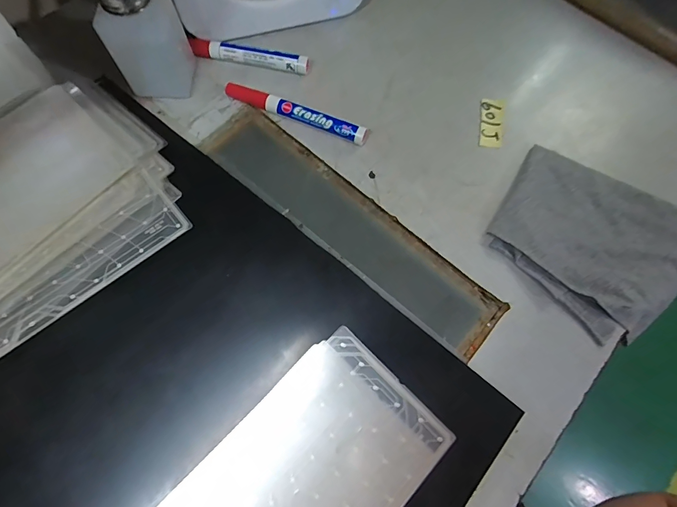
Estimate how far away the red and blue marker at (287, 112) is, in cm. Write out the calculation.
Opposite edges: (225, 86), (366, 138)
Real span parallel to the image plane ~ 14.3 cm
Apparent span = sqrt((366 - 225)**2 + (138 - 86)**2) = 150 px
Focal length ~ 370 px
Distance = focal length * real span / apparent span = 370 * 14.3 / 150 = 35.3 cm
